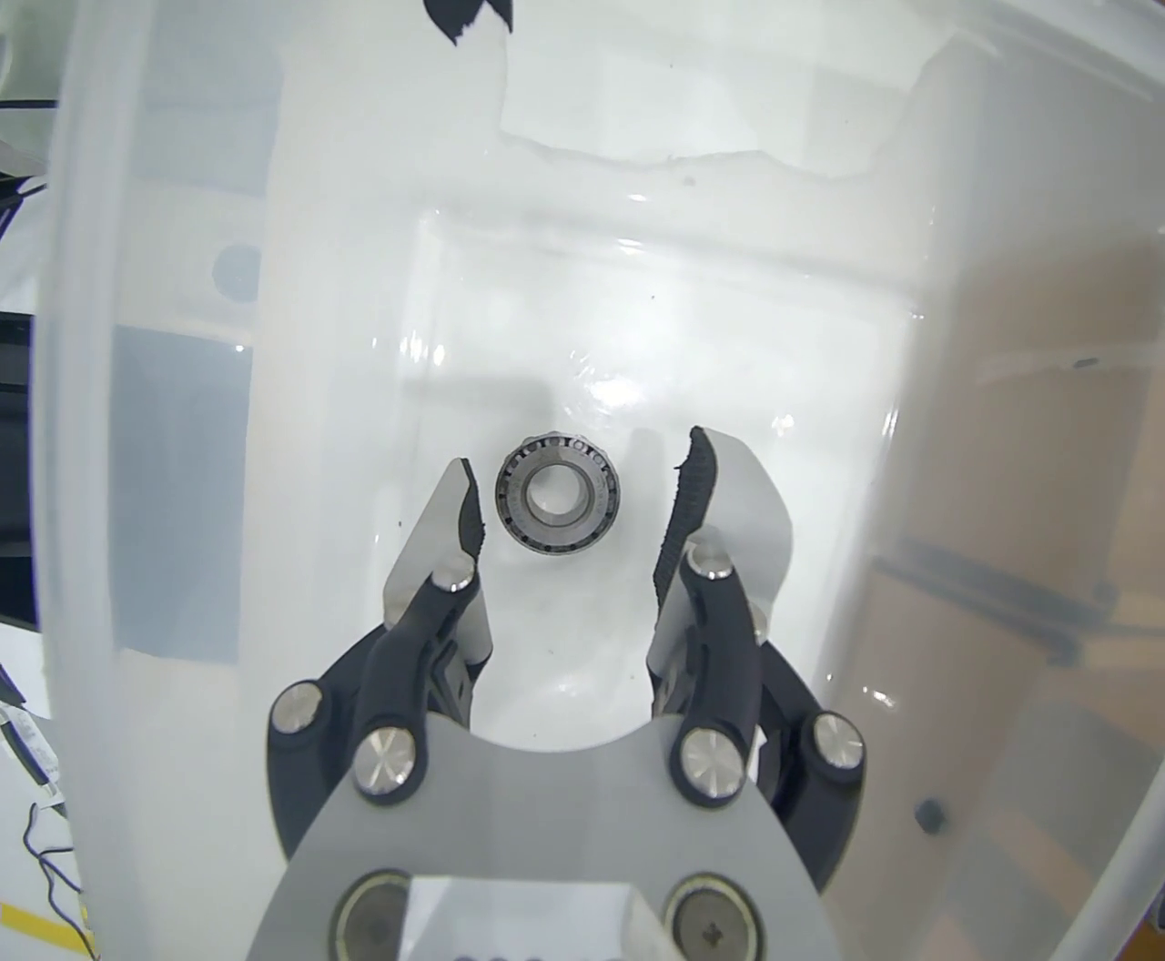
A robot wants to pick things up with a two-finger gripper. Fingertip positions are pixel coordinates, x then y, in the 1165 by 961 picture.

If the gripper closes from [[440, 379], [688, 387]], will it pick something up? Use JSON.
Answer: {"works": false, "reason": "misses"}

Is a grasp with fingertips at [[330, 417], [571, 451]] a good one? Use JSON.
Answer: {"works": false, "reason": "finger_hits_object"}

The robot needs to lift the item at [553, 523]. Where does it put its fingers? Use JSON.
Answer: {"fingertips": [[467, 476], [645, 502]]}

